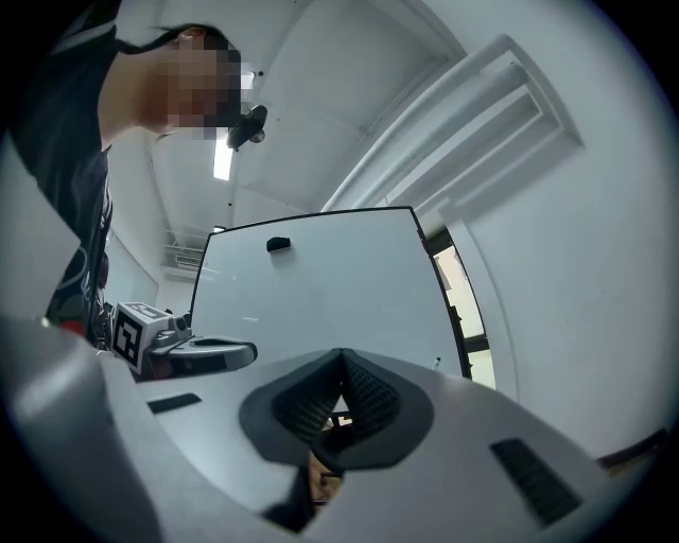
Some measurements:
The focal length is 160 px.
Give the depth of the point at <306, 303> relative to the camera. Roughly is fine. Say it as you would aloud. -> twenty-five inches
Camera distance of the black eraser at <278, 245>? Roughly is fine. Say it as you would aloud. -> twenty-eight inches
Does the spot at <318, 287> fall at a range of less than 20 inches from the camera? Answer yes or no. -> no
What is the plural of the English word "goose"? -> Geese
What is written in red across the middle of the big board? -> Nothing; the board's middle is blank.
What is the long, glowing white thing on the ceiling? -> A ceiling light
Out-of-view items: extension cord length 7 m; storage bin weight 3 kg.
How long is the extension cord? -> 7 m
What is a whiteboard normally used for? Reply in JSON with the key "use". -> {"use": "writing and drawing with dry-erase markers"}
